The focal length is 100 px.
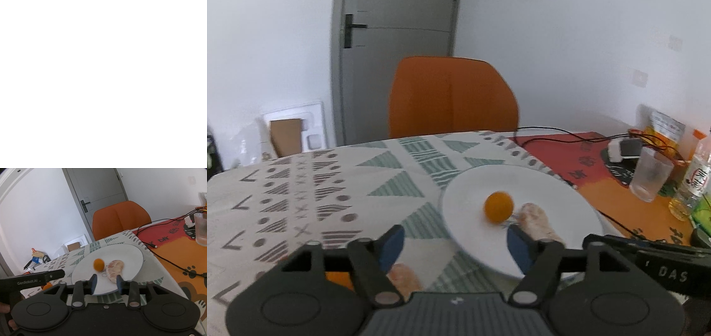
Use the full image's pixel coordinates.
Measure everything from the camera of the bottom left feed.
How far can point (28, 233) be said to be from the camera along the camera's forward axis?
1.492 meters

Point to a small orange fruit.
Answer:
[47,286]

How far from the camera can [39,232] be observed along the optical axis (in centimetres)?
153.7

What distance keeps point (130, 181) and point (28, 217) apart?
6.345ft

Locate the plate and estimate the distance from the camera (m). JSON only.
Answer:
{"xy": [132, 255], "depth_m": 0.269}

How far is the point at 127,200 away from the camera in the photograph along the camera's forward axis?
1.491 meters

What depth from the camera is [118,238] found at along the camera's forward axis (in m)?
0.463

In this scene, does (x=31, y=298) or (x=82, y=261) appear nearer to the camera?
(x=31, y=298)

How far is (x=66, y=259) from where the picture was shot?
47.0cm

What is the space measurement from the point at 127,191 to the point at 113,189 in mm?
248

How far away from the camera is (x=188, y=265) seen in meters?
0.182

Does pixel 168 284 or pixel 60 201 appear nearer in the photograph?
pixel 168 284

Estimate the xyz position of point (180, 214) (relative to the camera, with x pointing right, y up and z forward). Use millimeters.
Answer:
(590, 309, 550)

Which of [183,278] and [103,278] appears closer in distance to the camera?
[183,278]

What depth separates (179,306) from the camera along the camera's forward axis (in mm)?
43

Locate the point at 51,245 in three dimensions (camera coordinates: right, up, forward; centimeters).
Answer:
(-108.4, 16.6, 168.9)

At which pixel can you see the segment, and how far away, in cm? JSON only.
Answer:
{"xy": [115, 268], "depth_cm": 25.2}

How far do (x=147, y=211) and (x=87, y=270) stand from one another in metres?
1.159

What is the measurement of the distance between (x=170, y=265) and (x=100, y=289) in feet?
0.628

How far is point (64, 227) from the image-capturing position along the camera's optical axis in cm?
158.9
